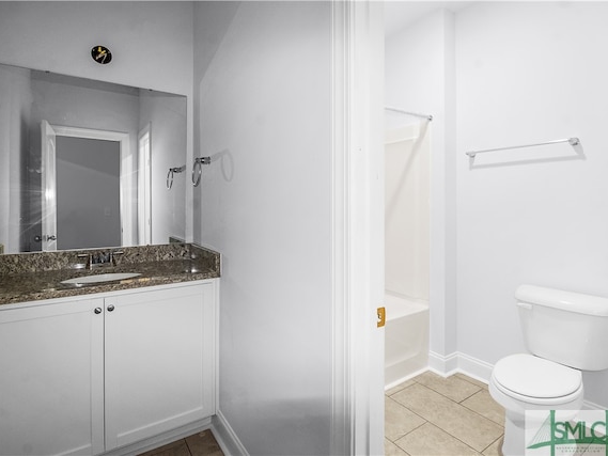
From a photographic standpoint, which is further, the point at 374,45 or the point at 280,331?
the point at 280,331

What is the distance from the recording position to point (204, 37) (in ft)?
6.65

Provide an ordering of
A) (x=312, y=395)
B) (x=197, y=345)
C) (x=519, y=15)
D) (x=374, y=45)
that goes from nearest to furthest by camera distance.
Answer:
(x=374, y=45) < (x=312, y=395) < (x=197, y=345) < (x=519, y=15)

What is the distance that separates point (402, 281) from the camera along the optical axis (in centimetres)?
277

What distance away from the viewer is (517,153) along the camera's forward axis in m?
2.23

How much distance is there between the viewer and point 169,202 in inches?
84.7

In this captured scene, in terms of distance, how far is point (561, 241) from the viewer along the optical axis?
2.05 metres

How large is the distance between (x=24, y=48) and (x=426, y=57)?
8.19 feet

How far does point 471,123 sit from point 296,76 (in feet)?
5.83

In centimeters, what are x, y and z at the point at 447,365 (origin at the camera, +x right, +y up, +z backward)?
(102, -98, -249)

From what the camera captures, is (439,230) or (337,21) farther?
(439,230)

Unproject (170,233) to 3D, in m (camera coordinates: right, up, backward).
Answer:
(-0.85, -0.03, -2.17)

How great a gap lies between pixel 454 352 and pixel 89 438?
2.32 meters

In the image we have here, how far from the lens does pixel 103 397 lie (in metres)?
1.55

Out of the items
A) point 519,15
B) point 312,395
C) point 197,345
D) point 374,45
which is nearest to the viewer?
point 374,45

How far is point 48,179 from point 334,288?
173 centimetres

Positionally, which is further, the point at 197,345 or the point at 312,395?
the point at 197,345

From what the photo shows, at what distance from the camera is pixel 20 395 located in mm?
1384

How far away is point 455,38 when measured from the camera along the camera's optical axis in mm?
2539

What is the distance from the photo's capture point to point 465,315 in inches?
100

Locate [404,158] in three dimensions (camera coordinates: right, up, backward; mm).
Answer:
(782, 544, -2733)

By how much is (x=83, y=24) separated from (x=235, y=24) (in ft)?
3.08

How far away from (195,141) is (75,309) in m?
1.19
